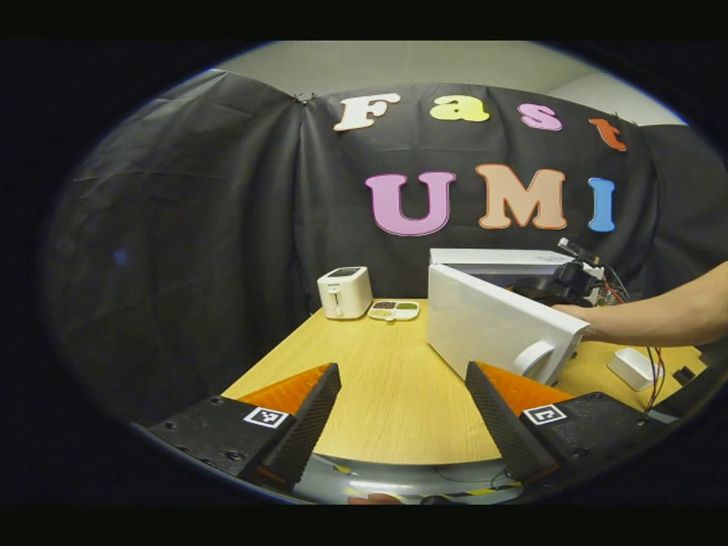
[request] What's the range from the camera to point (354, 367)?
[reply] 46.0 cm
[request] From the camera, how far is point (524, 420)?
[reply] 6.0 cm
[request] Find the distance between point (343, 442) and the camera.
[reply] 25.9 cm
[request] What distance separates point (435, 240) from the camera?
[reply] 80.0 cm
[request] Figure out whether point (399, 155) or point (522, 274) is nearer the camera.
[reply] point (522, 274)
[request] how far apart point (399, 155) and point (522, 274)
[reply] 60.2 cm
